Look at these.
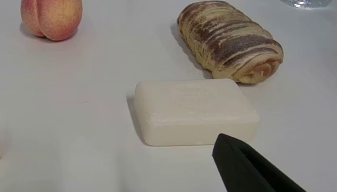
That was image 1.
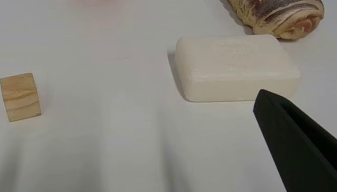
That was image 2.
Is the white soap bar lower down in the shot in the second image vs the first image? no
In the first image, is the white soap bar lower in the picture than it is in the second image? yes
